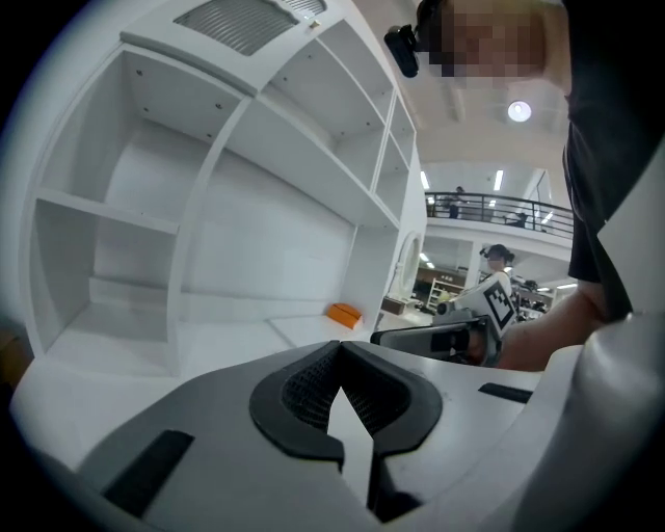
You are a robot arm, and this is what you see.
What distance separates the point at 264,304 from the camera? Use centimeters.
Roughly 52 centimeters.
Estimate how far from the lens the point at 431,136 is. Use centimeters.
Roughly 304 centimeters.
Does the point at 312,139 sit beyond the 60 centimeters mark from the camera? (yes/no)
No.
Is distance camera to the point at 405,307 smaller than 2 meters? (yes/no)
Yes.
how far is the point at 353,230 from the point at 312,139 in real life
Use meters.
Roughly 0.58 meters.
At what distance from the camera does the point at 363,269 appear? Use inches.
Roughly 31 inches.
